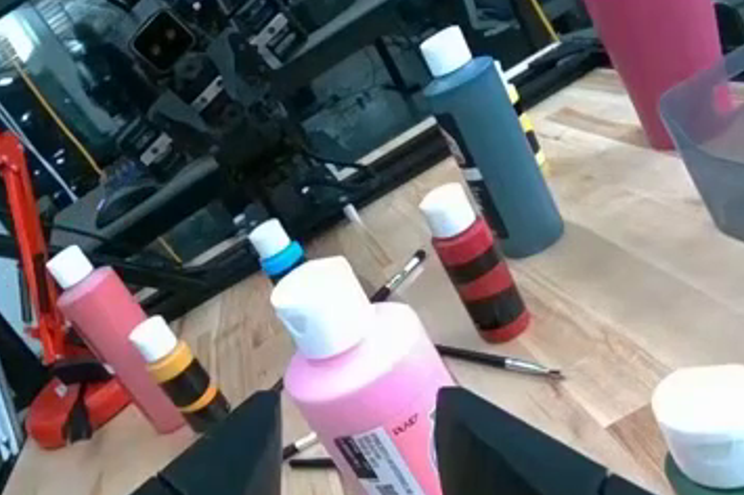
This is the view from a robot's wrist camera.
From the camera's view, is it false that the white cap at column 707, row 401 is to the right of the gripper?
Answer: no
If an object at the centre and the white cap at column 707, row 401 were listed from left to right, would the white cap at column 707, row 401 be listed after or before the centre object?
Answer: after
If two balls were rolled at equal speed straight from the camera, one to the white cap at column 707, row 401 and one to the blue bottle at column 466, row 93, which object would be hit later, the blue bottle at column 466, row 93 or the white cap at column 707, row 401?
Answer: the blue bottle
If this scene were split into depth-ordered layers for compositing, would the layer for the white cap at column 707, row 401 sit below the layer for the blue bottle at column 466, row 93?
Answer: no
